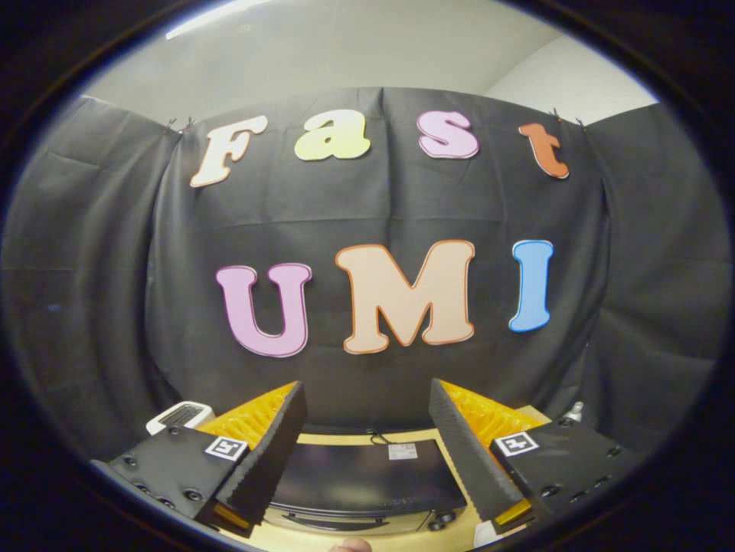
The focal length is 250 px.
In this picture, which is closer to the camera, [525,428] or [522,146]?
[525,428]

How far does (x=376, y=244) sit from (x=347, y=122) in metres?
0.49

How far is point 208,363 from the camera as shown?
63.8cm

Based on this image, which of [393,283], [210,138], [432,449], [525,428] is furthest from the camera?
[210,138]

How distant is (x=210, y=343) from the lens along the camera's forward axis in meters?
0.64

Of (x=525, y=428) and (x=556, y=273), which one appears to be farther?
(x=556, y=273)

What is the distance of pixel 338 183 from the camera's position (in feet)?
2.07

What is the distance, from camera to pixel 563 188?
60.6 cm

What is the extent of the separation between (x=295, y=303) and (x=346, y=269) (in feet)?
0.54

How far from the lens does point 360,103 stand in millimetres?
666

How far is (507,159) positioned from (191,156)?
3.679ft

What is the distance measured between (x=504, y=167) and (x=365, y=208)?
0.46 meters

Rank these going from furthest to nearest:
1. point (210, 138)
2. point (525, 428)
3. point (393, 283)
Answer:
point (210, 138) → point (393, 283) → point (525, 428)

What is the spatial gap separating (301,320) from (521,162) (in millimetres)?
862

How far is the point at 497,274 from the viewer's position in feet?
1.97

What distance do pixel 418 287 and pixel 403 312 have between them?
0.08m

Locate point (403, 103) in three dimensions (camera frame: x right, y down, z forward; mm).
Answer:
(119, -678, 656)

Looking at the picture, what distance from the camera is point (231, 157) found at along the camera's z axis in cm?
67.0

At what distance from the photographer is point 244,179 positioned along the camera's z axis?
653mm

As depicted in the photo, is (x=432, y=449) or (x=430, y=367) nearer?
(x=432, y=449)

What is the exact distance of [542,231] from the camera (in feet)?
1.98

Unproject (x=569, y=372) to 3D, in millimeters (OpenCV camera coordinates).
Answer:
(751, 404, 636)

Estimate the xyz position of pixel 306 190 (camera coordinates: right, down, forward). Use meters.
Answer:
(-0.166, -0.267, 0.634)
